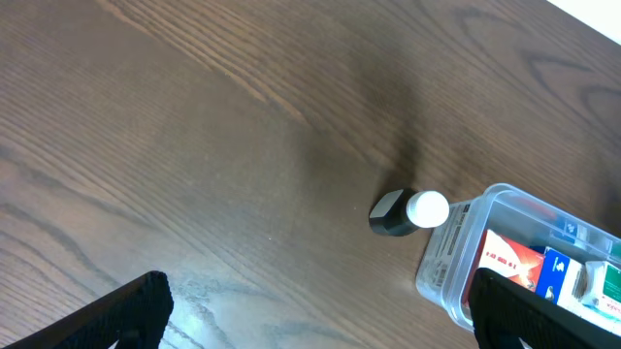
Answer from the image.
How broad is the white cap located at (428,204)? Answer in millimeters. Around 34 millimeters, I'd say.
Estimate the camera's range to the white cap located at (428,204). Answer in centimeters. It's about 25.7 centimeters away.
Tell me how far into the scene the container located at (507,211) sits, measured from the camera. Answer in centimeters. I'd say 31.9 centimeters.
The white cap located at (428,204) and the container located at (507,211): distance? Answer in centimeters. ~12.2 centimeters
